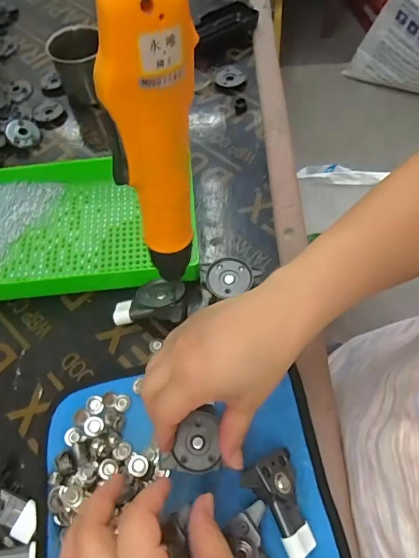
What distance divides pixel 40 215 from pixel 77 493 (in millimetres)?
275

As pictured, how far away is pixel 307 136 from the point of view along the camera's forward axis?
1.947 metres

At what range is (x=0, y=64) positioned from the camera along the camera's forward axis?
61.0cm

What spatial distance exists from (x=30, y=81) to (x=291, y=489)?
588mm

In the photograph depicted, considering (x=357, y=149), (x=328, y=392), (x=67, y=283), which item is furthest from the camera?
(x=357, y=149)

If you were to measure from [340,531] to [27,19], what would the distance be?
2.563 feet

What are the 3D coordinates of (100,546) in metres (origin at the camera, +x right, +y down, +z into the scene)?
(-0.058, 0.142, 0.226)

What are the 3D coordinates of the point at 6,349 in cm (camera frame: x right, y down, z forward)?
(-18.8, 6.5, 39.4)

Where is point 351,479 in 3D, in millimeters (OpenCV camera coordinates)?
(103, 146, 312)

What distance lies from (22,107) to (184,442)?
480 mm

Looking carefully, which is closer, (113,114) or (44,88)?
(113,114)

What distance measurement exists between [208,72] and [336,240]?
0.383 meters

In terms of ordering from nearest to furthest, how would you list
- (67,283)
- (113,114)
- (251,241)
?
1. (113,114)
2. (67,283)
3. (251,241)

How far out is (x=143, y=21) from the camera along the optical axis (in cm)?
16.0

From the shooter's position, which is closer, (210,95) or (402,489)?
(402,489)

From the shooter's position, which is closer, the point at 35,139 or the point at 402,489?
the point at 402,489

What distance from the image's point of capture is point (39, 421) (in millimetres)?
359

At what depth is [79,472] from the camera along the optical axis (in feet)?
1.065

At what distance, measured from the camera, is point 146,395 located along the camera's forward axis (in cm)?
29.8

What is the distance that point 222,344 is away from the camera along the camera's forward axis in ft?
0.882

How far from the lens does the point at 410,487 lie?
27.5 centimetres

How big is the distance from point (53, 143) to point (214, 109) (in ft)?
0.668

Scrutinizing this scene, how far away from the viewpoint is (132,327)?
0.395 metres
